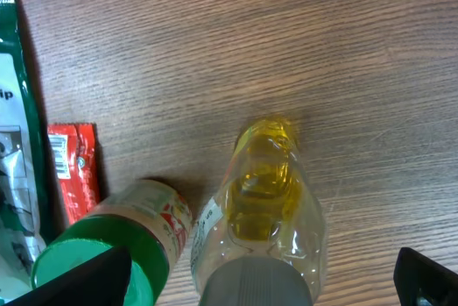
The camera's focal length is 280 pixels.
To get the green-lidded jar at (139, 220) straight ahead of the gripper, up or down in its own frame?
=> down
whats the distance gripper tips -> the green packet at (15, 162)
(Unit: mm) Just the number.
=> 211
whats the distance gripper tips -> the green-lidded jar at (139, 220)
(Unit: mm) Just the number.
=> 100
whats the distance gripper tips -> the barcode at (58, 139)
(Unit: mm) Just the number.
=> 191
